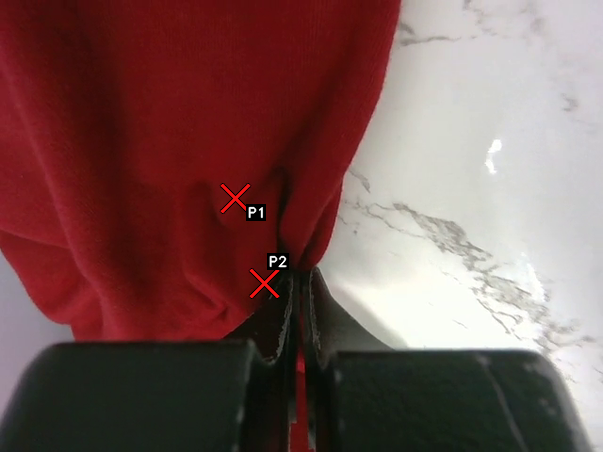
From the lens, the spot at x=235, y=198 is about 115 mm away.
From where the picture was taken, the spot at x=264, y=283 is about 129 mm away.
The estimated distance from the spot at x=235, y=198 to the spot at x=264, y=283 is 33 mm.
